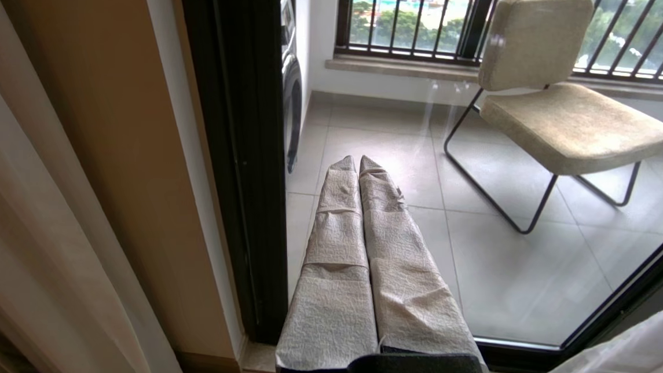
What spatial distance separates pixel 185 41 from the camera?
1.789 ft

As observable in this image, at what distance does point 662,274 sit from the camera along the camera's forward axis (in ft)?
2.732

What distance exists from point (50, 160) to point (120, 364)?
19.54 inches

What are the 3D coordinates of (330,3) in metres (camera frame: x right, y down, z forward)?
(-0.001, -0.895, 1.868)

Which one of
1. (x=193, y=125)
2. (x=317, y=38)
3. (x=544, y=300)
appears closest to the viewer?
(x=193, y=125)

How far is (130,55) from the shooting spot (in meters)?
0.483

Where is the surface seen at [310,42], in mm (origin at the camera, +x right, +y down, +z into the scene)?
(-106, -742, 1974)

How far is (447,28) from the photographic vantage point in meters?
2.041

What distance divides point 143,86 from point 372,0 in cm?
174.0

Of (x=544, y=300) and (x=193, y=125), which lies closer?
(x=193, y=125)

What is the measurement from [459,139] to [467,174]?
0.811 ft

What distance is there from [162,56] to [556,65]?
1.753 m

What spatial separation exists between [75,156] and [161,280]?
0.363 metres

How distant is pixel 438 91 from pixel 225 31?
1.735 m

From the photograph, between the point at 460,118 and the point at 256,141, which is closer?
the point at 256,141

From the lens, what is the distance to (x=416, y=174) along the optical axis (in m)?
1.816

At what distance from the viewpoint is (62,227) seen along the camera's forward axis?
1.759 ft

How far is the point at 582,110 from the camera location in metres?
1.587

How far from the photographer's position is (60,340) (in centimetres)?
64.8

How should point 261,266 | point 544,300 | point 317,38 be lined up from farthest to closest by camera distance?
point 317,38 → point 544,300 → point 261,266

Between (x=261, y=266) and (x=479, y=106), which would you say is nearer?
(x=261, y=266)

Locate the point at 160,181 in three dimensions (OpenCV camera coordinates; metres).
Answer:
(-0.283, -0.007, 0.620)

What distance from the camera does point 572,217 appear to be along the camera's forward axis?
168.0cm
